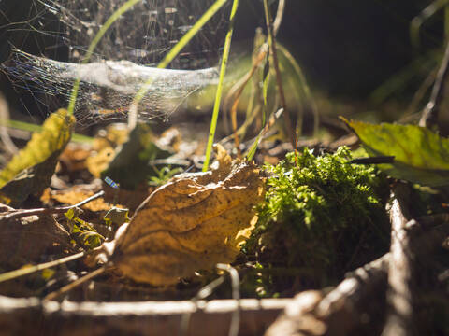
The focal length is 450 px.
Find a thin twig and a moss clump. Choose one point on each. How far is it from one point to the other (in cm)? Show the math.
Thin twig: at (76, 284), depth ~ 14.3 cm
Moss clump: at (318, 220), depth ~ 16.2 cm
Gap in the image plane ~ 8.3 cm
Depth gap = 16.2 - 14.3 = 1.9 cm
Straight-line distance = sqrt(gap in the image plane**2 + depth gap**2) = sqrt(8.3**2 + 1.9**2) = 8.5 cm
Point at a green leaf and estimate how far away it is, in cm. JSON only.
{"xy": [136, 159], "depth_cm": 25.9}
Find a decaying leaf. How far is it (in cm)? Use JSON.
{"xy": [188, 224], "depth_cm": 17.1}
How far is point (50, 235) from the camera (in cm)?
18.0
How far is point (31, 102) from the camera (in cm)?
23.2
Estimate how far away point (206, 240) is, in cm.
17.0
